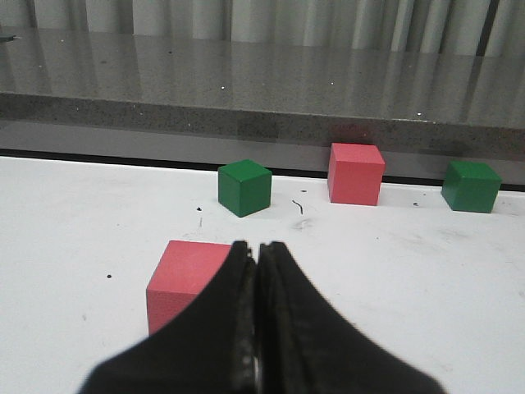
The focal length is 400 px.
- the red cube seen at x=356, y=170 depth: 49.8 cm.
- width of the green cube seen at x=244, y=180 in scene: 6.3 cm.
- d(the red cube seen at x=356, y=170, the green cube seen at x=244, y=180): 14.2 cm.
